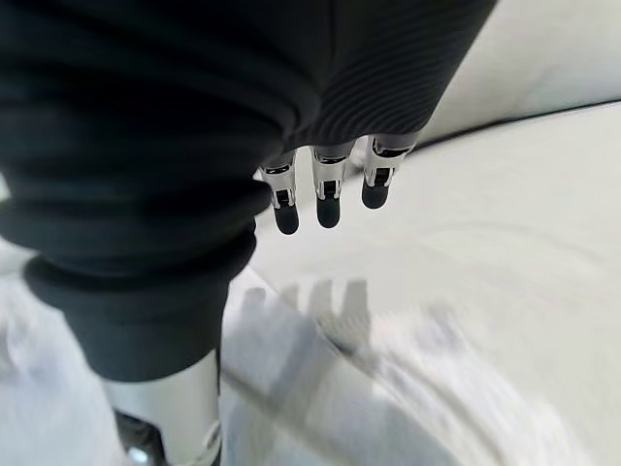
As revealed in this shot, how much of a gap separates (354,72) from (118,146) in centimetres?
5.6

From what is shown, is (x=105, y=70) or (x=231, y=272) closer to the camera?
(x=105, y=70)

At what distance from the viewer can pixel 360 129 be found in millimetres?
101

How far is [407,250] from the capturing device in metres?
0.261

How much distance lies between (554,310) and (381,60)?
8.01 inches

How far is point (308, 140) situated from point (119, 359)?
0.080 m

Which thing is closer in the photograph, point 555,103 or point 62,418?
point 62,418

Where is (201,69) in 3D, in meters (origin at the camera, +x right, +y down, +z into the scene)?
(-0.013, -0.025, 0.044)

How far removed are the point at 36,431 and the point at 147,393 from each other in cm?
15.3

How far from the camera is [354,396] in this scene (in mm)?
152

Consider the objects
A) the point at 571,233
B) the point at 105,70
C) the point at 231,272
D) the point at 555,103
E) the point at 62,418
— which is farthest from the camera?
the point at 555,103

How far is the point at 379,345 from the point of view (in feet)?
0.611

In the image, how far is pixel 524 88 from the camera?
15.91 inches

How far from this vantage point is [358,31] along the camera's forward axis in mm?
60

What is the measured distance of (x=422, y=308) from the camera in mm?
208

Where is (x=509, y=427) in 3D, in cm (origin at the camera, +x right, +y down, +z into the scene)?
(9.9, 8.3, 14.1)

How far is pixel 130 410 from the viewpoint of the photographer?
2.42 inches

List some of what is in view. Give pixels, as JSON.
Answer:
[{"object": "cloth", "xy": [340, 407]}, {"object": "sofa seat", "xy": [505, 195]}]
